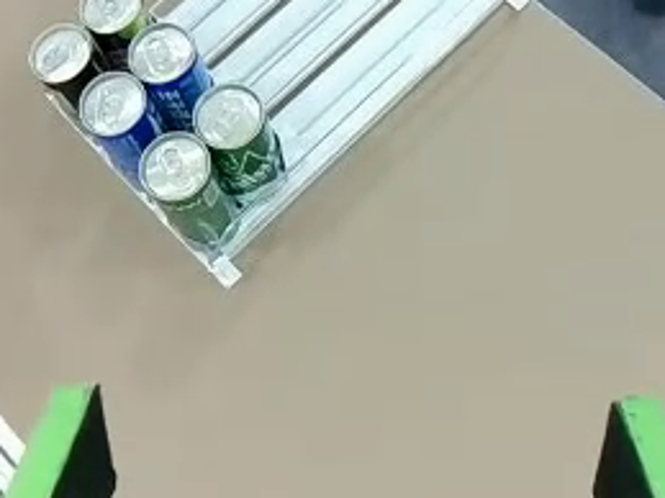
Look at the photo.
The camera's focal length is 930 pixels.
**Find any cans. Give the pixel, then the depth in inches.**
[155, 109], 28 inches

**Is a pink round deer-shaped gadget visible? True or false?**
False

**Depth reading at the spot at [39, 376]? No need to be exact. Reply in plain English.**
Maybe 30 inches.

